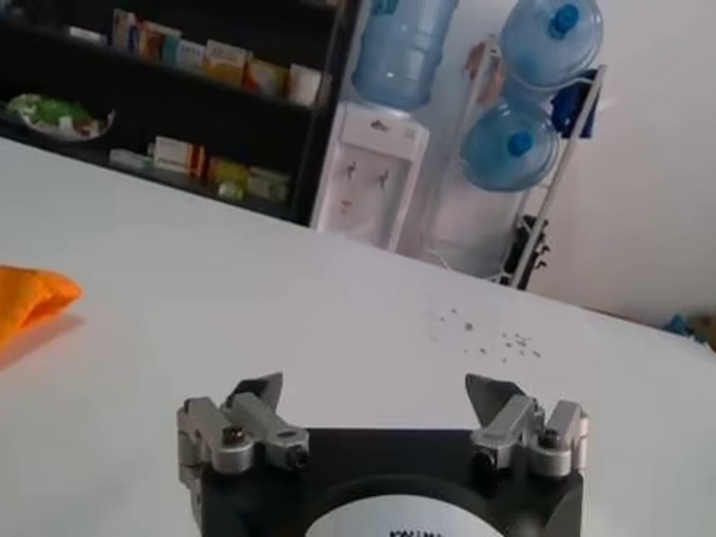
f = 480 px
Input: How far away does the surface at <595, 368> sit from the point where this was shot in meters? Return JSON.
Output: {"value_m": 0.49}
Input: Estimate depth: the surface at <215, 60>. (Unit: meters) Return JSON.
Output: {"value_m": 1.70}
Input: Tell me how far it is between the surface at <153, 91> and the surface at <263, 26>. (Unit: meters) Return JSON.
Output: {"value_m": 0.49}
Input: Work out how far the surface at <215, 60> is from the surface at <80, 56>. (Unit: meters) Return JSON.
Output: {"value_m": 0.57}
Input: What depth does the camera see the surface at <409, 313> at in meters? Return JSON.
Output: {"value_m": 0.49}
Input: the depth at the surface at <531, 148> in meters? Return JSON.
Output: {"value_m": 1.35}
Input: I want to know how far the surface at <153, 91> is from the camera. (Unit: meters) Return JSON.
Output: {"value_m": 1.83}
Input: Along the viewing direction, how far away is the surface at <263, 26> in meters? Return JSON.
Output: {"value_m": 1.73}
